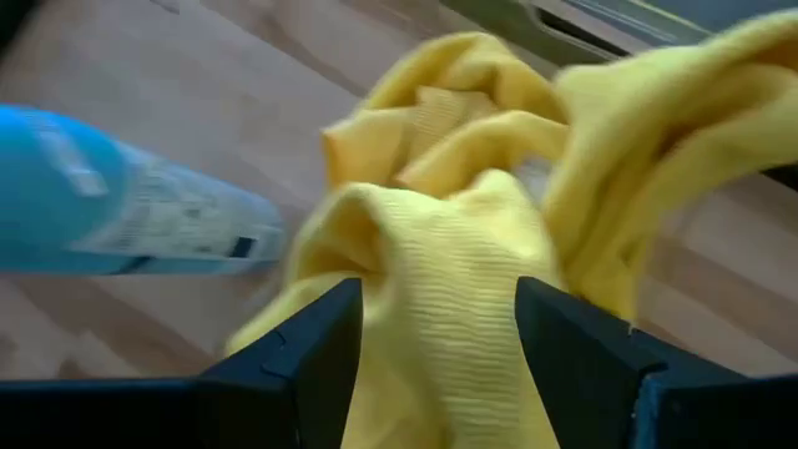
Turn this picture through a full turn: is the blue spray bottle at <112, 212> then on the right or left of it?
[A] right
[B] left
[B] left

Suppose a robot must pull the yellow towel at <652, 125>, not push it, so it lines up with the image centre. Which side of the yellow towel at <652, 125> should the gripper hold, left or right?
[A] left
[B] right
[A] left

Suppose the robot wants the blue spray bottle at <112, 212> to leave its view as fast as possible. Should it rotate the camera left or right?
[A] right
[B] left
[A] right

